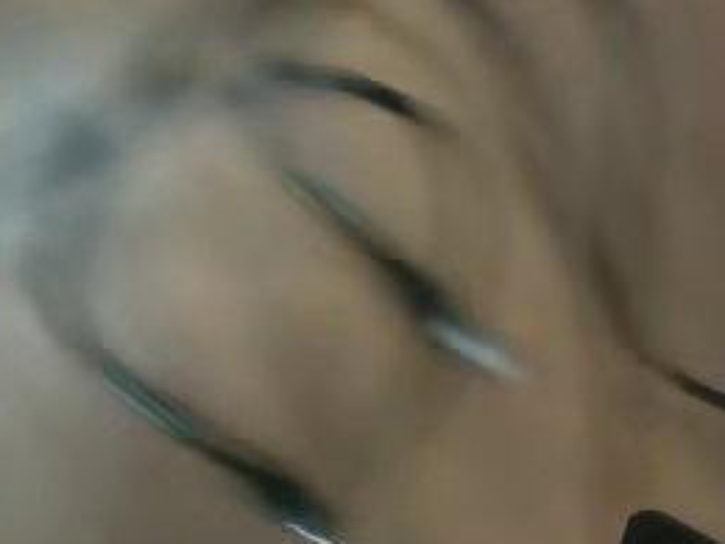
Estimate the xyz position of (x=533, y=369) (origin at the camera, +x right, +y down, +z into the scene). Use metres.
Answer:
(0.042, 0.025, 0.244)

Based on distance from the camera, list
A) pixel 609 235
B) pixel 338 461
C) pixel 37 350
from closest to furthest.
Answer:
pixel 37 350 → pixel 338 461 → pixel 609 235

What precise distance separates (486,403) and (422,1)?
10.4cm

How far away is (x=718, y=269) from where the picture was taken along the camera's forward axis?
0.261 meters

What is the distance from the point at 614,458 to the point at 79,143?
158 millimetres

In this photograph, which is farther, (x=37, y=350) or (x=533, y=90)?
(x=533, y=90)

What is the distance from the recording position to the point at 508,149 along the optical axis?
0.801 feet

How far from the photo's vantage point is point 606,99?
0.830 ft

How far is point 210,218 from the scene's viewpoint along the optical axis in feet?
0.724

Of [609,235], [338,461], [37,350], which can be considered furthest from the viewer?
[609,235]

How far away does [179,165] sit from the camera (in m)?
0.219

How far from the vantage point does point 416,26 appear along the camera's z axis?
23.8 centimetres

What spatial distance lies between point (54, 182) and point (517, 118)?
12.0 cm

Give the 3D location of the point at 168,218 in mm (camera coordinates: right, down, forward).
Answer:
(-48, -13, 218)

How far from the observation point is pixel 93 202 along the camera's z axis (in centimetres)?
21.2

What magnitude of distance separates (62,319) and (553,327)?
0.125m

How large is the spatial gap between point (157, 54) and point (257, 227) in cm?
5.0

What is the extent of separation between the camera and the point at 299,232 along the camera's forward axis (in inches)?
8.95

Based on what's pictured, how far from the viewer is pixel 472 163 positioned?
0.241m

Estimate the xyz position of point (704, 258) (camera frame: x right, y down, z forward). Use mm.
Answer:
(89, -4, 260)

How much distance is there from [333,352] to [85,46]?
0.098 m

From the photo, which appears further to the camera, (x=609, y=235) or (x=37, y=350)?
(x=609, y=235)

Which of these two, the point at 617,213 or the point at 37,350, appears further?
the point at 617,213
